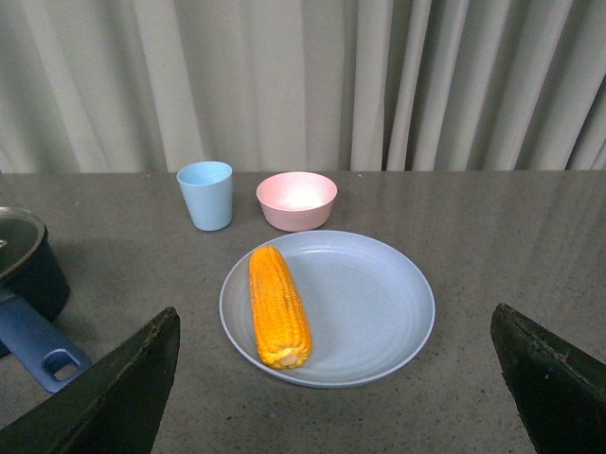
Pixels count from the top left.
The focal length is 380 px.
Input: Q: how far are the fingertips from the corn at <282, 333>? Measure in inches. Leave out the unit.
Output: 9.7
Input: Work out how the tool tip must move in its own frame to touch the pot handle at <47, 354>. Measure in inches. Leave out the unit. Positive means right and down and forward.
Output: [-7.3, +5.3, +4.2]
